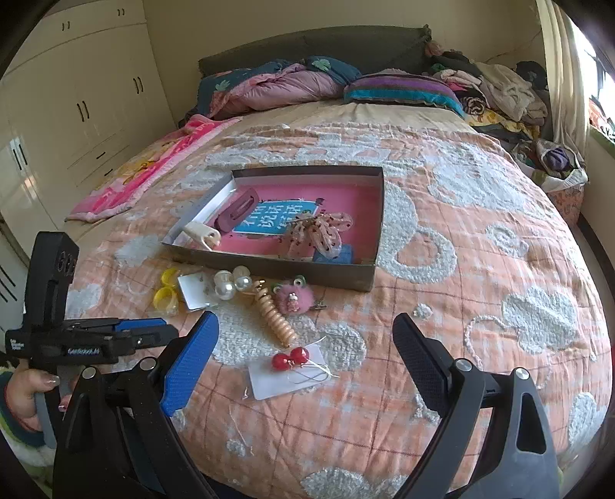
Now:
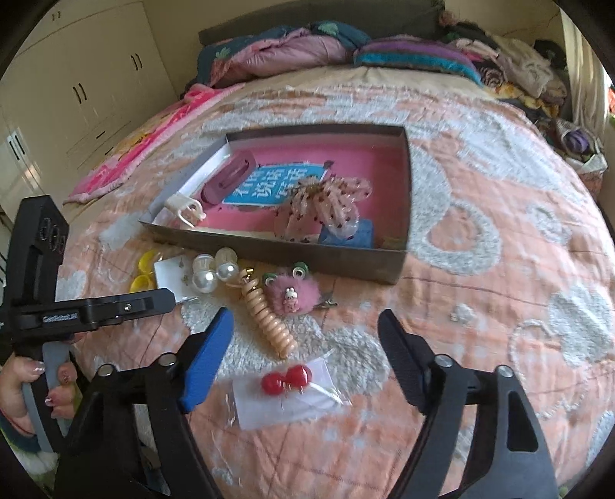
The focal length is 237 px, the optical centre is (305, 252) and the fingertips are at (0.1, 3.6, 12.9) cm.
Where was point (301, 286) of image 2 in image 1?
[300, 292]
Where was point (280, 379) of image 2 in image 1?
[286, 358]
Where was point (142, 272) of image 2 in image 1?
[165, 285]
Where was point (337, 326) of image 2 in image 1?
[326, 322]
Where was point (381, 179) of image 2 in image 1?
[361, 213]
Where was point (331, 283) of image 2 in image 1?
[322, 292]
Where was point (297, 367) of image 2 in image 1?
[298, 348]
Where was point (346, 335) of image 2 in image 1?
[333, 328]
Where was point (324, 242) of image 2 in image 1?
[316, 260]
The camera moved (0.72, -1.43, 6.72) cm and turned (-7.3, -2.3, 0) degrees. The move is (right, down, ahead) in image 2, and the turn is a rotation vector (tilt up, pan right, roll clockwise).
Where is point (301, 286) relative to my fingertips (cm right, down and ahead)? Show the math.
Same point in image 1: (300, 292)
Lens distortion: small
Without the rotation = (300, 292) rotated by (7.3, 2.3, 0) degrees = (310, 261)
Parallax in y = 261 - 286 = -25 px
Pixels from centre = 261 - 252 = 9 px
Depth = (focal length * move down - pixels from centre * move ahead) / parallax = (237 * (-1.43) - 9 * 6.72) / (-25) = (-338.91 - 60.48) / (-25) = -399.39 / (-25) = 16.0 cm
Right of the camera = (x - centre x) * depth / focal length = (301 - 305) * 16.0 / 237 = -0.3 cm
Down from the camera = (y - centre y) * depth / focal length = (286 - 252) * 16.0 / 237 = 2.3 cm
Offset = (right, down, depth) - fingertips = (-0.3, 2.3, 16.0) - (0.1, 3.6, 12.9) = (-0.4, -1.3, 3.1) cm
Between the fingers? no
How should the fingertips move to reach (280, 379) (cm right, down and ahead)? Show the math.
Same point in image 1: (286, 358)
Lens distortion: large, but it mostly cancels out here
Without the rotation = (286, 358) rotated by (7.3, 2.3, 0) degrees = (296, 323)
Parallax in y = 323 - 379 = -56 px
Pixels from centre = 323 - 252 = 71 px
Depth = (focal length * move down - pixels from centre * move ahead) / parallax = (237 * (-1.43) - 71 * 6.72) / (-56) = (-338.91 - 477.12) / (-56) = -816.03 / (-56) = 14.6 cm
Right of the camera ~ -1.7 cm
Down from the camera ~ 8.8 cm
Offset = (right, down, depth) - fingertips = (-1.7, 8.8, 14.6) - (0.1, 3.6, 12.9) = (-1.8, 5.2, 1.7) cm
Between the fingers? no
